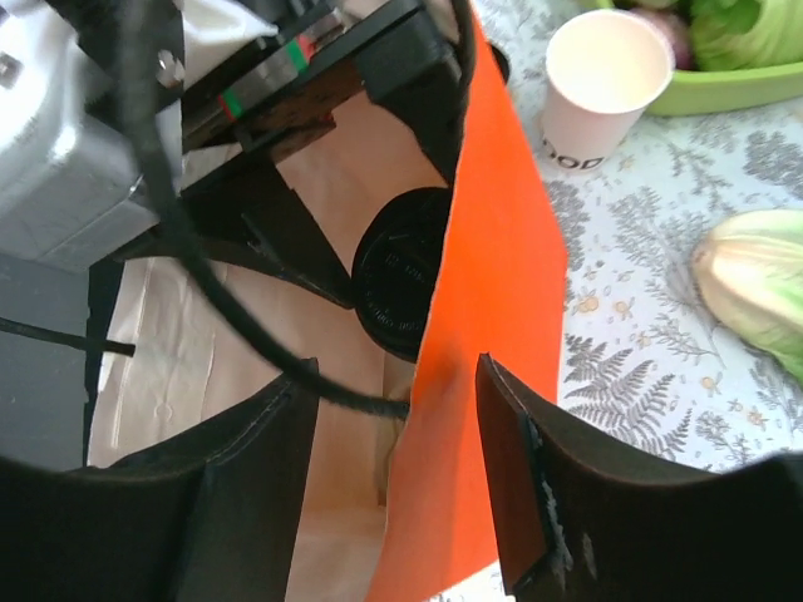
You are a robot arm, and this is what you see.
Question: Lateral shift needed to align the end effector with the lidless white cup? Tell me briefly.
Answer: 16.2 cm to the right or so.

Question: how far ahead along the gripper direction is the lidless white cup
Tell me briefly.
Answer: Approx. 31.4 cm.

Question: Range to the black lid at (397,260)? Tell me briefly.
Answer: About 24.0 cm from the camera.

